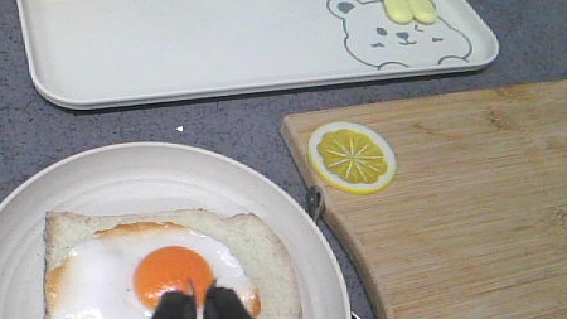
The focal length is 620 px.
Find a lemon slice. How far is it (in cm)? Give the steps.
Position in the image: (350, 158)
Endpoints: (307, 143), (395, 171)
Size in the image = sqrt((395 - 307)^2 + (171 - 143)^2) = 92 px
Actual size: about 5.9 cm
Depth = focal length * actual size / size in the image = 620 * 5.9 / 92 = 39.8 cm
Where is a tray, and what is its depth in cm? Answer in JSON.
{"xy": [222, 32], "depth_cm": 48.6}
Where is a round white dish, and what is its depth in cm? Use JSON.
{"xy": [9, 278], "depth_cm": 33.0}
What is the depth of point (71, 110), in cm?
41.8
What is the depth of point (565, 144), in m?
0.441
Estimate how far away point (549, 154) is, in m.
0.433
